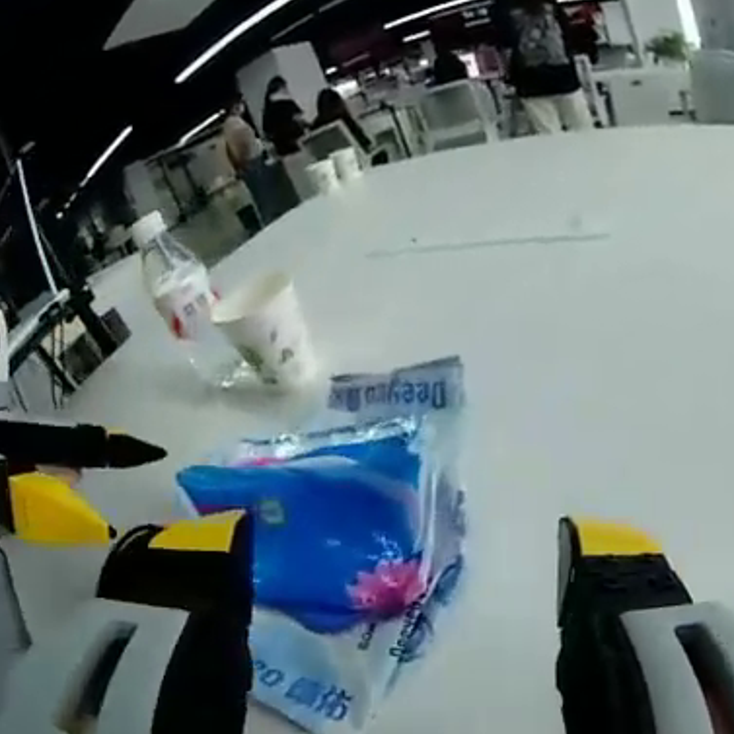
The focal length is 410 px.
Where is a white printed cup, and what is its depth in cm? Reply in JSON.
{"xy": [257, 314], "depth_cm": 28.1}
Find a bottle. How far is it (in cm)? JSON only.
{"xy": [176, 275], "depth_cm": 31.2}
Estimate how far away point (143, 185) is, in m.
4.349
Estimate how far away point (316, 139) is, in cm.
266.5
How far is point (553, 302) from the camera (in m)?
0.305
